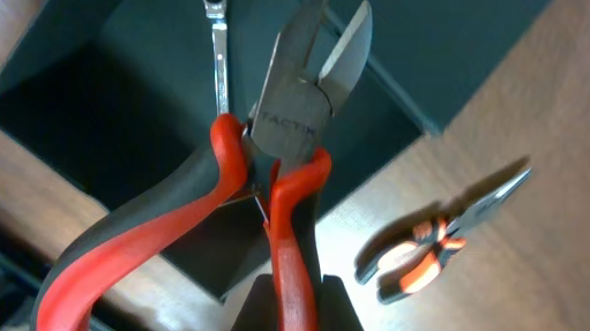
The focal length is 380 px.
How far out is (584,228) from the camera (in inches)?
12.28

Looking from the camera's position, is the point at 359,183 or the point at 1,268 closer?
the point at 359,183

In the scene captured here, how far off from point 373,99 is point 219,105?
11.7cm

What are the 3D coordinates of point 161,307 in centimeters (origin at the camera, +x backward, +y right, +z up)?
(-38.1, -13.5, -14.3)

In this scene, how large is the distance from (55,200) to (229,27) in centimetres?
22.6

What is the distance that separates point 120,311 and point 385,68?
358 mm

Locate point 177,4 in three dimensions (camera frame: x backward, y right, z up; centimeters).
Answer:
(-26.5, -8.4, 11.6)

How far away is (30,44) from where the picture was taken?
0.679 ft

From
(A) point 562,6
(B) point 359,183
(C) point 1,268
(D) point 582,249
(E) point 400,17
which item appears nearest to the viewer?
(E) point 400,17

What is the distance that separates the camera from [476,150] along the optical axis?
0.959 feet

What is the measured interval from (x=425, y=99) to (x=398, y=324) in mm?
253

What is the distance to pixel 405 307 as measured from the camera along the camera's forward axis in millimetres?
357

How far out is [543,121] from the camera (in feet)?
0.917

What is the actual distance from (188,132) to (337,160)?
12.2 cm

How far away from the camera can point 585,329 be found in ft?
1.158

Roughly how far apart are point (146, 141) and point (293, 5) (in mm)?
160

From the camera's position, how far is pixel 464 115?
0.926 feet

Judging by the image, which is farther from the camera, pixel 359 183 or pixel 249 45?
pixel 249 45

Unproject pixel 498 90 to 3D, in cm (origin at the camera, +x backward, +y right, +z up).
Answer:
(-27.3, 15.0, 5.6)

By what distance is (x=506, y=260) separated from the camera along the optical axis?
12.95 inches

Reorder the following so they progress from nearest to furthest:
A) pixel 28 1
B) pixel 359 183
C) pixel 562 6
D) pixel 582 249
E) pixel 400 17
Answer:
pixel 400 17, pixel 359 183, pixel 562 6, pixel 28 1, pixel 582 249

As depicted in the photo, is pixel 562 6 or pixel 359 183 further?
pixel 562 6

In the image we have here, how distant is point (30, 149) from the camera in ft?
0.732
